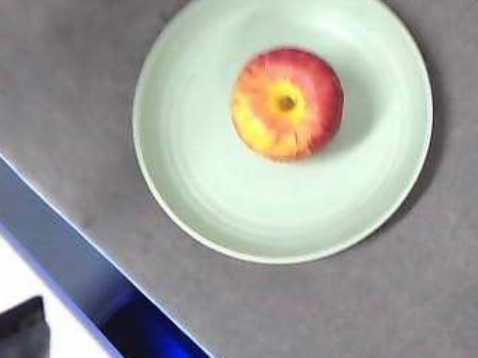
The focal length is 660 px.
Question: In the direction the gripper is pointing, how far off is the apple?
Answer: around 26.9 centimetres

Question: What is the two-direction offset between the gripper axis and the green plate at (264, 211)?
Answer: 1.2 centimetres to the left, 10.0 centimetres down

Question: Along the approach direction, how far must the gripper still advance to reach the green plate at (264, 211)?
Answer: around 28.7 centimetres

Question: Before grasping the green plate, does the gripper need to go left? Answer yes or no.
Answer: yes

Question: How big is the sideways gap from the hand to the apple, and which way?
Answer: 0.3 centimetres to the right

